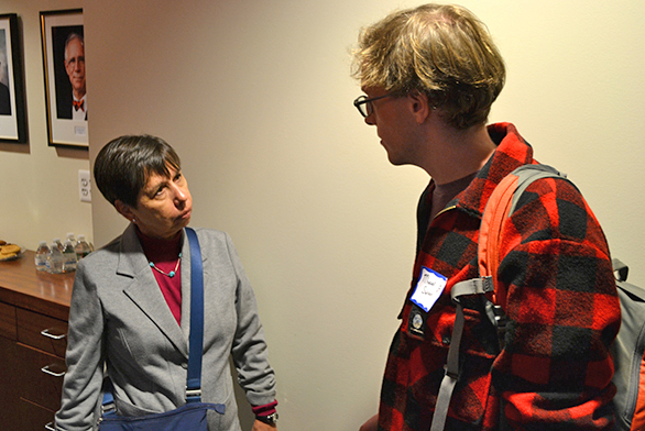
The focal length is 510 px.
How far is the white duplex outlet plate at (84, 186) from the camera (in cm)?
298.6
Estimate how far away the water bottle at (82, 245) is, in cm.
286.9
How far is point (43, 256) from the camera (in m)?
2.783
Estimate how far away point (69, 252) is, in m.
2.789
